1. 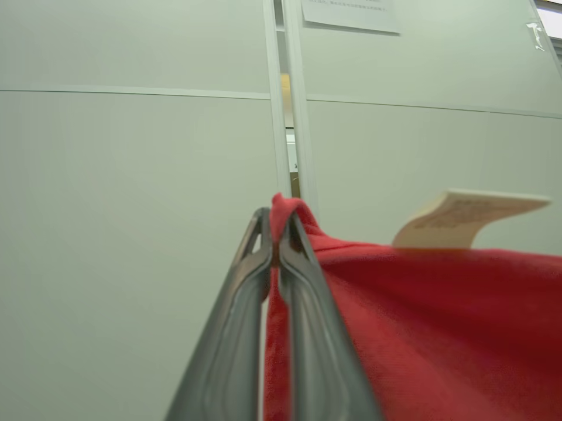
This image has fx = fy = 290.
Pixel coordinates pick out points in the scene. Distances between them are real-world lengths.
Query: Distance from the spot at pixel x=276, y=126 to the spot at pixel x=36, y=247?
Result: Roughly 49.0 centimetres.
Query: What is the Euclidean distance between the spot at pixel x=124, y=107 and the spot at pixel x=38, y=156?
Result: Roughly 17.7 centimetres.
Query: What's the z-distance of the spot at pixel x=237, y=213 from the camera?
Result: Roughly 53.9 centimetres.
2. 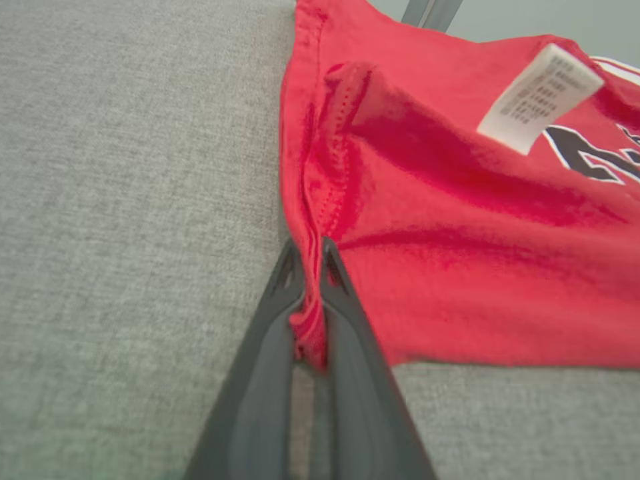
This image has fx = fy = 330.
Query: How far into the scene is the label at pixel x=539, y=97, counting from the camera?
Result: Roughly 10.6 centimetres.
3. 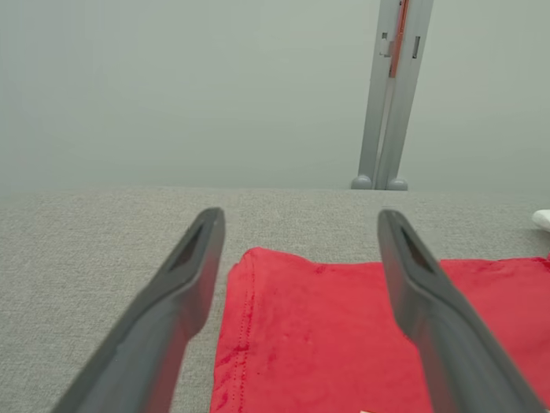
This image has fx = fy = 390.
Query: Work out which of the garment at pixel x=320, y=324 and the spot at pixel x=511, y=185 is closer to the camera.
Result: The garment at pixel x=320, y=324.
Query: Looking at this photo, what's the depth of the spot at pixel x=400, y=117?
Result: Roughly 68.2 centimetres.
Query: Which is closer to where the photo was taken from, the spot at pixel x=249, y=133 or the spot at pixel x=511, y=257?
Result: The spot at pixel x=511, y=257.
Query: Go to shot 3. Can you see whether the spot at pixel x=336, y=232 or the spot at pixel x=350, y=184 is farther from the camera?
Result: The spot at pixel x=350, y=184.
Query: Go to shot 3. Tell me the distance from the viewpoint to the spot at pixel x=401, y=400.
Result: Roughly 21.1 centimetres.
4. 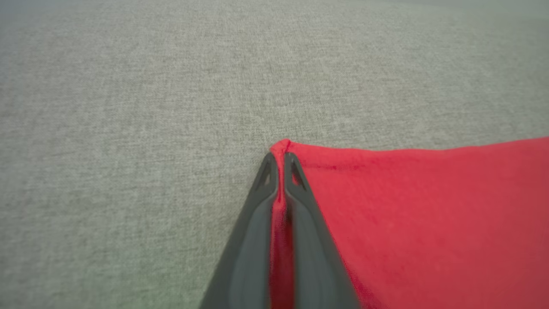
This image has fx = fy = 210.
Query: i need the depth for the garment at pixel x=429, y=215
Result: Roughly 9.0 centimetres.
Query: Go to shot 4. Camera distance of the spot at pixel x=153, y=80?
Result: Roughly 11.3 centimetres.
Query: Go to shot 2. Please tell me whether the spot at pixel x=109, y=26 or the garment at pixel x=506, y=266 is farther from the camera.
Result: The spot at pixel x=109, y=26.
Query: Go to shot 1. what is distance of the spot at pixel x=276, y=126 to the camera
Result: Roughly 58.7 centimetres.
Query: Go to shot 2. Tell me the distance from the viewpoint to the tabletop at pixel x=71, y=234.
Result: Roughly 8.4 centimetres.
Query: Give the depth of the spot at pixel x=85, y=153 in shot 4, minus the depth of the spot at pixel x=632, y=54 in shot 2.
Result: -45.7 centimetres.
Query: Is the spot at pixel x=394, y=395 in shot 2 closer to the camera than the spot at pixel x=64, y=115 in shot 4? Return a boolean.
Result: True
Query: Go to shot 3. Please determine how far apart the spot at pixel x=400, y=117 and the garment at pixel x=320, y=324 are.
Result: Roughly 53.1 centimetres.
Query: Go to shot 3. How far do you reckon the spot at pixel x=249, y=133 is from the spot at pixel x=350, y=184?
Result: Roughly 22.2 centimetres.
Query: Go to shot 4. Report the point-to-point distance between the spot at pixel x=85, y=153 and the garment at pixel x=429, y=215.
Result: Roughly 15.7 centimetres.
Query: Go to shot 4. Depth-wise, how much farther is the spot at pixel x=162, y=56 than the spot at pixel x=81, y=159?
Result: Roughly 3.1 centimetres.
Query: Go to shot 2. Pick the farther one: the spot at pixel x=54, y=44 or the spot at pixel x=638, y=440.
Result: The spot at pixel x=54, y=44.
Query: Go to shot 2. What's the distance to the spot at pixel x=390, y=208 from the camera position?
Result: Roughly 10.7 centimetres.
